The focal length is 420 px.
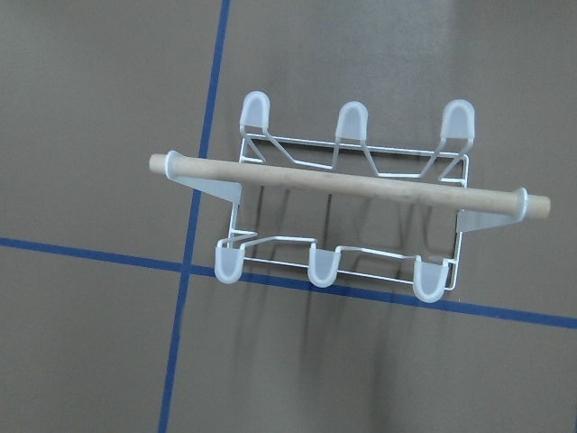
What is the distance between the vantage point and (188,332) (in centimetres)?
44.7

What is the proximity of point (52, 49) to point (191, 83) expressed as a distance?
7.41 inches

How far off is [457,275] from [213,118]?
30.4cm

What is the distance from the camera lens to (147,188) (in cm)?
47.0

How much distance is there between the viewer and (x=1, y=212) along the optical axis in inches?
19.63

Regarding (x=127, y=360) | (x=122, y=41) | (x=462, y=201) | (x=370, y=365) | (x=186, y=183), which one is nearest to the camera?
(x=462, y=201)

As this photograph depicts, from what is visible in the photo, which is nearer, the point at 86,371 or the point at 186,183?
the point at 186,183

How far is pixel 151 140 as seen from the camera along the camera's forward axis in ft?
1.55

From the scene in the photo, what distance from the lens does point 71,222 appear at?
482 mm

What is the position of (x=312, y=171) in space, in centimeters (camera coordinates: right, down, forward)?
(1.5, -2.8, 26.6)

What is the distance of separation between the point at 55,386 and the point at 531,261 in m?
0.52

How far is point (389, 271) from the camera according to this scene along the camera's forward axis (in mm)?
416

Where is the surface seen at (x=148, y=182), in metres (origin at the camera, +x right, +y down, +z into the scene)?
(-0.159, -0.037, 0.470)

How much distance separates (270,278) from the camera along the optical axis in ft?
1.43

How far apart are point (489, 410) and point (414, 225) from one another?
0.616 feet

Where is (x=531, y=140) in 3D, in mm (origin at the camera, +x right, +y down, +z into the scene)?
(236, -73, 406)

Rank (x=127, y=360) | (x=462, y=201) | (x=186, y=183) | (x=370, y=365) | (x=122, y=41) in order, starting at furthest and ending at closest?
1. (x=122, y=41)
2. (x=127, y=360)
3. (x=370, y=365)
4. (x=186, y=183)
5. (x=462, y=201)

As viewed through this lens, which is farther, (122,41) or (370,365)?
(122,41)

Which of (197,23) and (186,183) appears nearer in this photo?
(186,183)

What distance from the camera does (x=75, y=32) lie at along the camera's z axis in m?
0.50

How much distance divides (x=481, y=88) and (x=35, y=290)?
0.54m

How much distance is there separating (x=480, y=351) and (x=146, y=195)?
38.2cm

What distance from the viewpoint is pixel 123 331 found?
1.506ft
